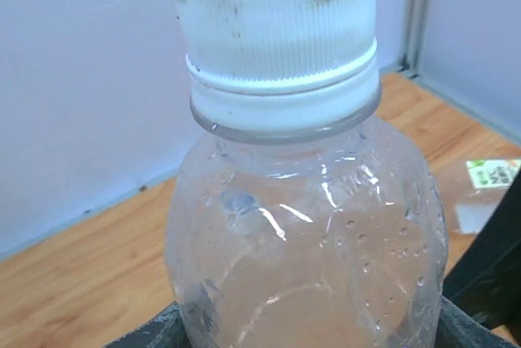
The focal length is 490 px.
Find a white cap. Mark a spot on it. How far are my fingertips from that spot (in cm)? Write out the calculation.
Where the fingertips would meet: at (316, 296), depth ≈ 14.9 cm
White cap: at (278, 18), depth ≈ 6.4 cm
Ahead = object depth - fingertip depth = 6.4 - 14.9 = -8.5 cm
Right of the fingertips ≈ -0.4 cm
Down from the fingertips ≈ -4.6 cm
Straight-line distance = √(ahead² + right² + down²) = √((-8.5)² + (-0.4)² + (-4.6)²) = 9.7 cm
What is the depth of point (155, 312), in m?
0.553
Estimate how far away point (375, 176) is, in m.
0.085
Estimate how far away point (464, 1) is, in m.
0.788
